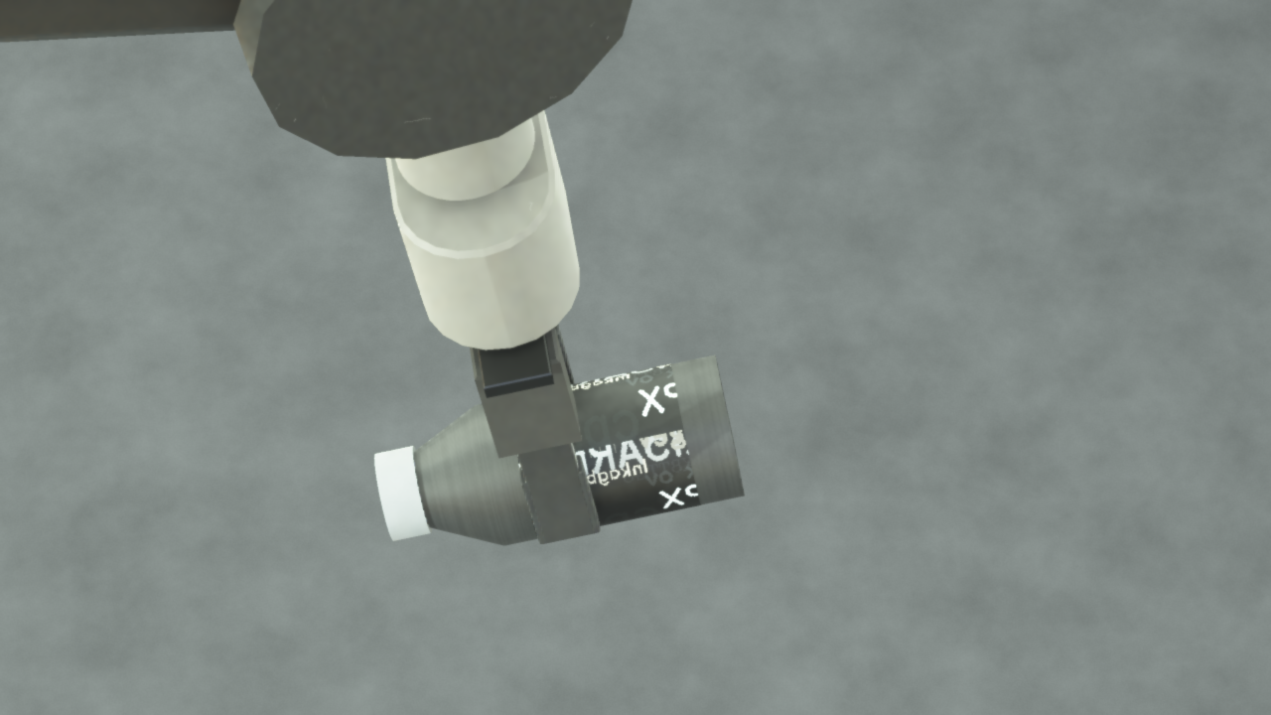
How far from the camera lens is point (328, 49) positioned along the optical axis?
1053mm

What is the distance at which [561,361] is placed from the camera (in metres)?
1.225

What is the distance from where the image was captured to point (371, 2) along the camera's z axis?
1.044 m

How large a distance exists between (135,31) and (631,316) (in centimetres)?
158.4

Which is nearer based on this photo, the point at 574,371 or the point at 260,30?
the point at 260,30

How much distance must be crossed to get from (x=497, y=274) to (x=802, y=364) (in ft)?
4.715

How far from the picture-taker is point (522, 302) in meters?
1.196

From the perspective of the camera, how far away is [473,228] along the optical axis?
46.38 inches

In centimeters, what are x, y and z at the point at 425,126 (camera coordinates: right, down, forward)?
(-5.8, -6.3, 109.2)

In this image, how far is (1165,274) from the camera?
104.45 inches

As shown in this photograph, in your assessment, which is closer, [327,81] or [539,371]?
[327,81]

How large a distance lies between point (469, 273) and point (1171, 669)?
4.486 feet

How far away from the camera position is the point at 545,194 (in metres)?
1.182

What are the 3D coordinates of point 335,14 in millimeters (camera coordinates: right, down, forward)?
(-79, -90, 1043)

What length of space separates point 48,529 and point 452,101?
1498 millimetres

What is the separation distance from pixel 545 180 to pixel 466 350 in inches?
56.62

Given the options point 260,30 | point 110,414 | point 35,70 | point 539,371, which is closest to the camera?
point 260,30

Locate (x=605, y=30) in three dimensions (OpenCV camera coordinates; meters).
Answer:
(-0.008, -0.089, 1.084)

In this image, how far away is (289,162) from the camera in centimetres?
271.2

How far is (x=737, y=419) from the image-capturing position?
101.82 inches

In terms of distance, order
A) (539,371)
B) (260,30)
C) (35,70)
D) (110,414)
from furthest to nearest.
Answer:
(35,70) → (110,414) → (539,371) → (260,30)

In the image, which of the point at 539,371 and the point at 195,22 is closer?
the point at 195,22

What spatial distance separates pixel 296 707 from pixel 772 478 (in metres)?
0.342
